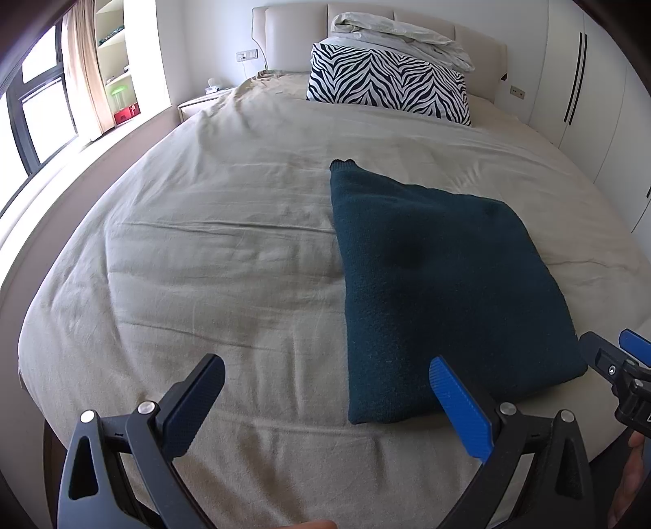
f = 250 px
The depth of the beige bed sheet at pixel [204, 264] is 25.5 cm.
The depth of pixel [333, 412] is 17.0 cm.
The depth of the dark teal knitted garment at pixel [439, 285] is 19.3 cm.
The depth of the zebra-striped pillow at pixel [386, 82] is 65.8 cm.
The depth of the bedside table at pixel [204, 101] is 127.9 cm.
